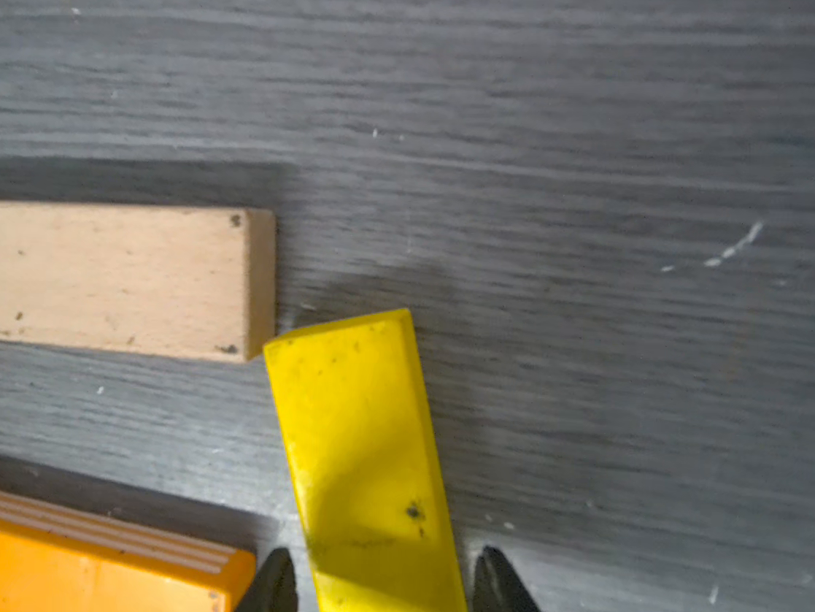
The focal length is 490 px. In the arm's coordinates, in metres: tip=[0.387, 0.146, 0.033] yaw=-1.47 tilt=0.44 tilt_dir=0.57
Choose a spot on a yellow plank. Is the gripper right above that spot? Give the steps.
Yellow plank: at (364, 439)
Going straight down, the gripper lands at: (402, 566)
Error right in the image ≈ -0.008 m
Error up in the image ≈ 0.024 m
Image right, in the arm's axes = (cos(yaw), sin(yaw)) = (cos(-1.47), sin(-1.47)) = (0.101, -0.995)
Image up, in the arm's axes = (-sin(yaw), cos(yaw)) = (0.995, 0.101)
Move = error right × image right + error up × image up = -0.008 × (0.101, -0.995) + 0.024 × (0.995, 0.101) = (0.023, 0.010) m
New position = tip + move = (0.387, 0.146) + (0.023, 0.010) = (0.410, 0.156) m
Length of the move = √(0.023² + 0.010²) = 0.025 m
Lined up (within 0.02 m)? 0.025 ≥ 0.02, so no
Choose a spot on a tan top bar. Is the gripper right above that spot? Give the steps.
Tan top bar: at (84, 278)
Going straight down, the gripper lands at: (402, 566)
Error right in the image ≈ -0.071 m
Error up in the image ≈ 0.052 m
Image right, in the arm's axes = (cos(yaw), sin(yaw)) = (cos(-1.47), sin(-1.47)) = (0.101, -0.995)
Image up, in the arm's axes = (-sin(yaw), cos(yaw)) = (0.995, 0.101)
Move = error right × image right + error up × image up = -0.071 × (0.101, -0.995) + 0.052 × (0.995, 0.101) = (0.045, 0.076) m
New position = tip + move = (0.387, 0.146) + (0.045, 0.076) = (0.432, 0.222) m
Length of the move = √(0.045² + 0.076²) = 0.088 m
Lined up (within 0.02 m)? 0.088 ≥ 0.02, so no
